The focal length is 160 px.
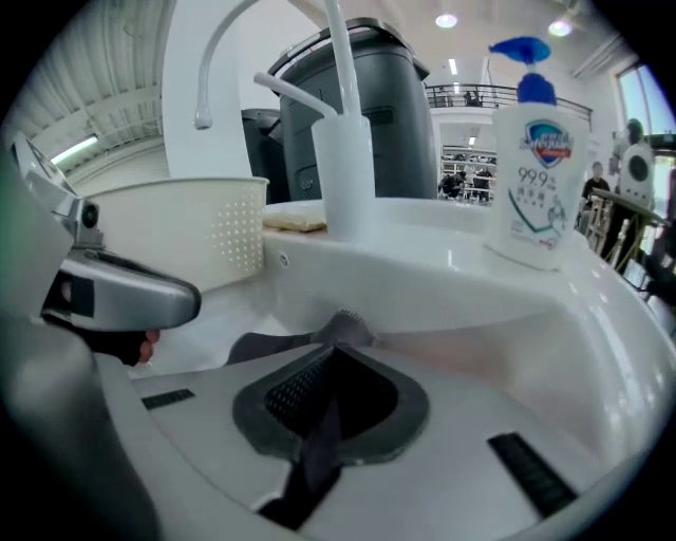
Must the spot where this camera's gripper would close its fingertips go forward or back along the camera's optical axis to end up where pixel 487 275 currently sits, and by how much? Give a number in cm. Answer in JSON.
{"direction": "back", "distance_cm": 2.5}

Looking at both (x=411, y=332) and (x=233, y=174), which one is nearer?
(x=411, y=332)

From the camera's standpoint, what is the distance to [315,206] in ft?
0.85

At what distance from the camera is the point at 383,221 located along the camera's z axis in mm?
187

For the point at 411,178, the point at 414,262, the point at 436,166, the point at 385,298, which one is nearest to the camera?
the point at 414,262

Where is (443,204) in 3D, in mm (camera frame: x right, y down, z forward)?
(113, -68, 149)

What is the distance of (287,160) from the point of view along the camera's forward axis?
54.7 cm

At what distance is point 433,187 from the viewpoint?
430 mm

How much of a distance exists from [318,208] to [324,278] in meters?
0.13

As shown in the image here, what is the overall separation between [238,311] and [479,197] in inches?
219.37

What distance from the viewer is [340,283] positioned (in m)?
0.16

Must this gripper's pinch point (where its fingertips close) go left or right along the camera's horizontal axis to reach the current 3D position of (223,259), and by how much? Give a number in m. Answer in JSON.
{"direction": "left", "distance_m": 0.143}

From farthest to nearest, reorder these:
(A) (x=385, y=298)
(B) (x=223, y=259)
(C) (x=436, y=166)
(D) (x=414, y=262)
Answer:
(C) (x=436, y=166) > (B) (x=223, y=259) > (A) (x=385, y=298) > (D) (x=414, y=262)

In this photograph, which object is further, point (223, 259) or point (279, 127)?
point (279, 127)

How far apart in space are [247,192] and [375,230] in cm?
16.8

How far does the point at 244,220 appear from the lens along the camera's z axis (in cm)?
18.8

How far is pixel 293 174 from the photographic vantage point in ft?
1.84

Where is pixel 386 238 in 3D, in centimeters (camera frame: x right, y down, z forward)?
(4.5, -2.8, 14.8)

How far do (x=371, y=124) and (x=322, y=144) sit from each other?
0.37m

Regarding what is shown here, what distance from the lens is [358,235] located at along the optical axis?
0.505ft

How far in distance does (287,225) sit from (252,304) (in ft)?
0.51

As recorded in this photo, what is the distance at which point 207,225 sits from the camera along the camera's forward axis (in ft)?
0.50

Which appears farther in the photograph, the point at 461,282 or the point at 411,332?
the point at 411,332

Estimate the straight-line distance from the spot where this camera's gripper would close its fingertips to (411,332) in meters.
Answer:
0.07

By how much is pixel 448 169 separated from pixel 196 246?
5687 millimetres

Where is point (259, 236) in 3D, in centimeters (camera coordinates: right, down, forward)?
(-11.6, -4.5, 21.5)

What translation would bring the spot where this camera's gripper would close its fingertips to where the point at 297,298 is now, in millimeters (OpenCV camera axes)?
(-54, -7, 119)
